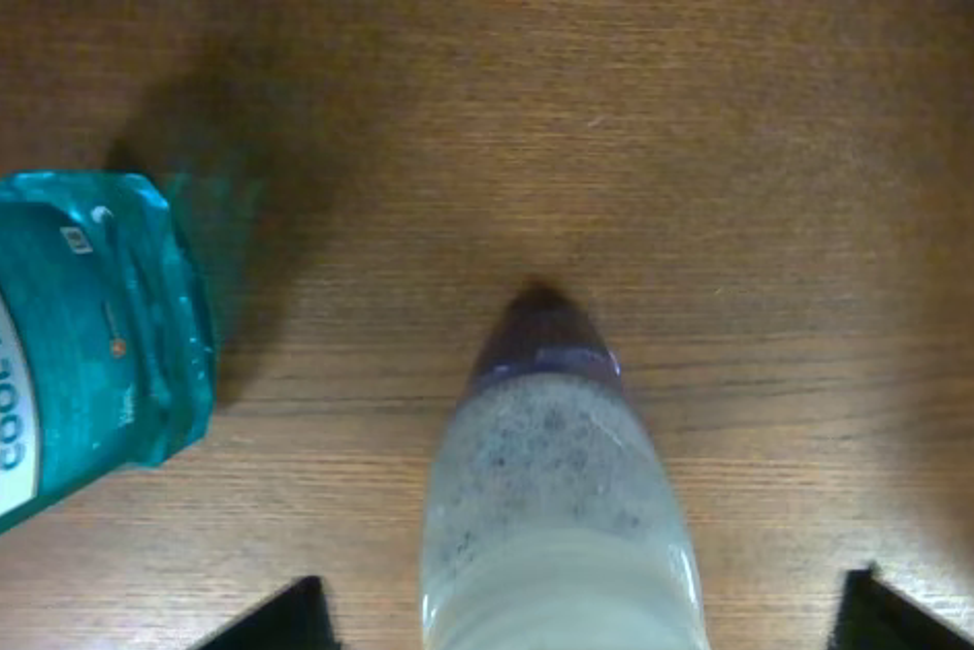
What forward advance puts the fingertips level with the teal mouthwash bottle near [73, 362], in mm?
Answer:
53 mm
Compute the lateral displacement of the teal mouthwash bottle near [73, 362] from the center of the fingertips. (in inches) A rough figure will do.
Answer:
left: 4 in
